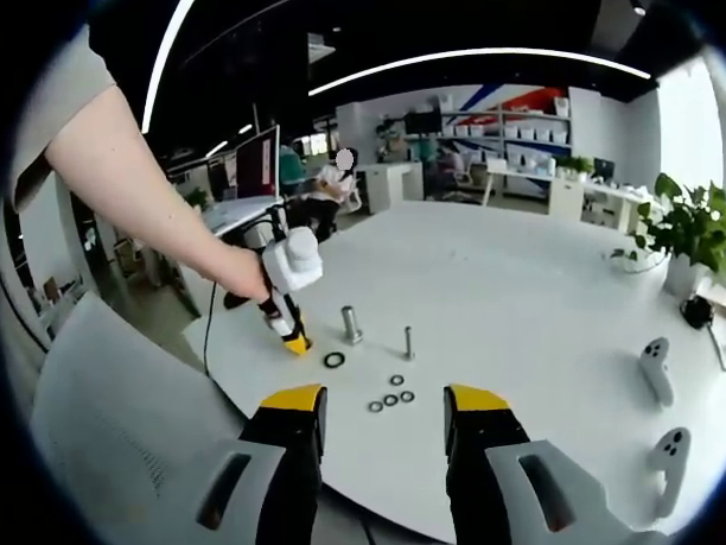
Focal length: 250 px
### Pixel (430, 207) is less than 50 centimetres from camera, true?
no

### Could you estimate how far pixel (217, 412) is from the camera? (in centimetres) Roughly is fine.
About 29 centimetres from the camera.

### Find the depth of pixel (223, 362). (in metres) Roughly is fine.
That's 0.39 metres.

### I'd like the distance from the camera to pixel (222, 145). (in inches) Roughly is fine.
Roughly 193 inches from the viewpoint.

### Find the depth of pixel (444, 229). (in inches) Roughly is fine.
Its depth is about 32 inches.

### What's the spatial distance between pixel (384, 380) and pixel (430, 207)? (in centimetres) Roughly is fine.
Estimated: 95 centimetres.

